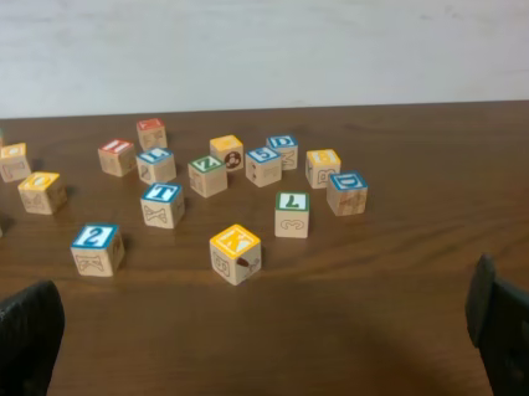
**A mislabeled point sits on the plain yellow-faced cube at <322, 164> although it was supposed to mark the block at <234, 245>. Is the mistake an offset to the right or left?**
right

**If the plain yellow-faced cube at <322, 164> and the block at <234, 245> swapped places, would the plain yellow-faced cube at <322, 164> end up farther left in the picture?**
yes

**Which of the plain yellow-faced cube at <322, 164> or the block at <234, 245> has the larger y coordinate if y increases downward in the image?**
the block

